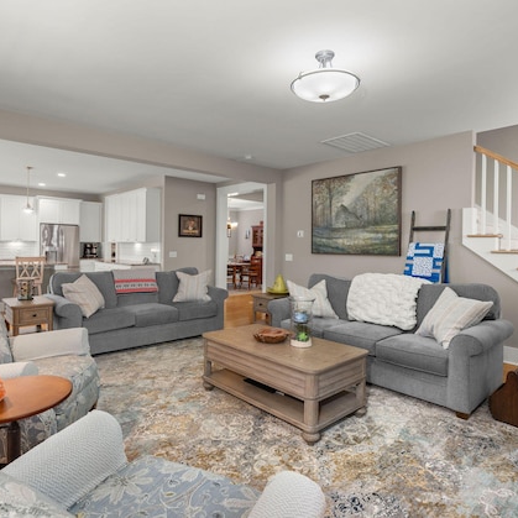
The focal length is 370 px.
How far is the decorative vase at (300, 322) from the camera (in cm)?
280.1
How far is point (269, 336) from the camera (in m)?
2.891
